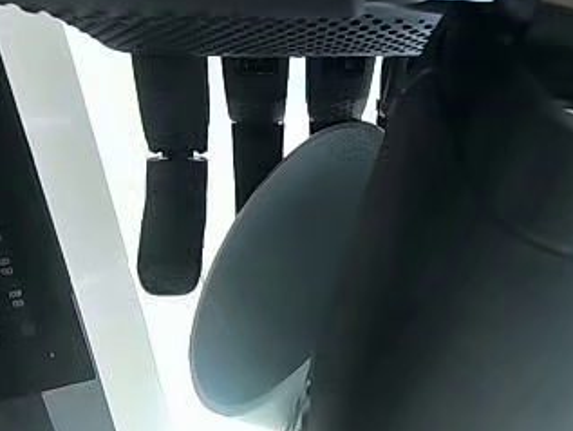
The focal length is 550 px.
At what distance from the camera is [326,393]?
0.282 ft

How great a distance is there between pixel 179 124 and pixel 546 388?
0.113m

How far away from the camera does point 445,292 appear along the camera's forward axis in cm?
6.7

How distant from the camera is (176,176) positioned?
15.8cm

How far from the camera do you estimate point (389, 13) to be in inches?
3.99

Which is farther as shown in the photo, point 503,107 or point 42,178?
point 42,178

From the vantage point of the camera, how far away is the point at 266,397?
4.45 inches

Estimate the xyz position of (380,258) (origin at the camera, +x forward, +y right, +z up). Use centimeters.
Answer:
(7.4, 1.3, -0.6)

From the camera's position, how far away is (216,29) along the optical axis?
11.0 centimetres

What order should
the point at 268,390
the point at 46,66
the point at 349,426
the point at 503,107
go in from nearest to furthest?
the point at 503,107, the point at 349,426, the point at 268,390, the point at 46,66

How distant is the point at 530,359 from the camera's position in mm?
67

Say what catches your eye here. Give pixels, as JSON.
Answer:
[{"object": "thumb beneath", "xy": [463, 314]}]

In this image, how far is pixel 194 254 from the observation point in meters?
0.168

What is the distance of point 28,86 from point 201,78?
0.712 feet

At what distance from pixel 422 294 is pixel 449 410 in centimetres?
1.6

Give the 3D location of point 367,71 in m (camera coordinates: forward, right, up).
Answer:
(0.157, 0.024, 0.042)

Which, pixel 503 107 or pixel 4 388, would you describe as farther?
pixel 4 388
